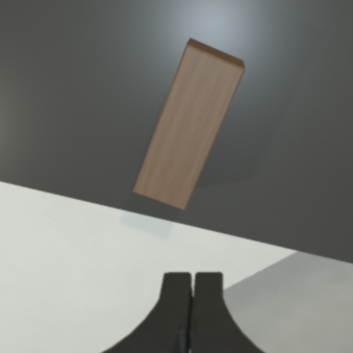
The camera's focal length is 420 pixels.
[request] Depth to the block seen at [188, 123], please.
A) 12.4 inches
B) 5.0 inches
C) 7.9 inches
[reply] A
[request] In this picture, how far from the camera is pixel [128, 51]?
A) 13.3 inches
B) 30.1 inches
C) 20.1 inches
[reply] A
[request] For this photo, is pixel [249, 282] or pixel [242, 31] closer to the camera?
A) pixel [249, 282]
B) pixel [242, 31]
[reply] B
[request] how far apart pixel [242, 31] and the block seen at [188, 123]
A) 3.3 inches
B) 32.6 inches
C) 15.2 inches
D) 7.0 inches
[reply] A
